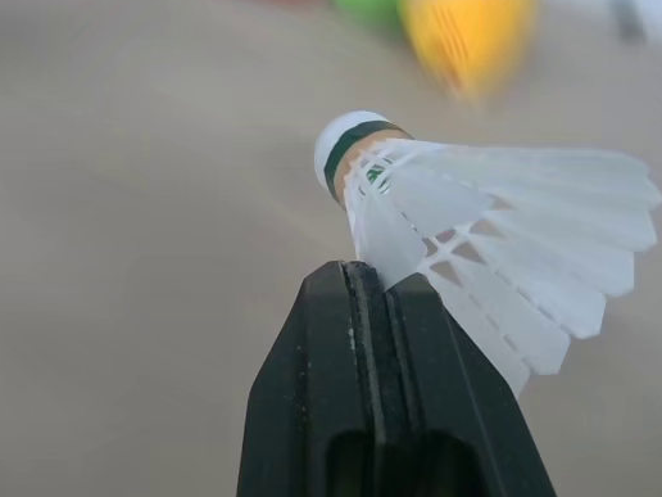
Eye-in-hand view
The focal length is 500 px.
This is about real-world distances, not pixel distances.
- line length the spot at 300,316 to the spot at 372,189: 53 mm
- nearer item, the spot at 398,253 vs the spot at 313,349: the spot at 313,349
- the spot at 249,430 depth from viewpoint: 59 mm
- the spot at 372,189 depth value: 118 mm
- distance camera to the spot at 300,316: 72 mm
